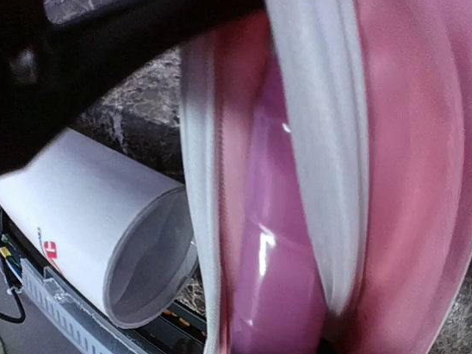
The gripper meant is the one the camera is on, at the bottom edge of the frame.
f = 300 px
Q1. From the TCP, which is closer: the glossy pink racket handle at pixel <272, 280> or the open bag at pixel <431, 167>?
A1. the glossy pink racket handle

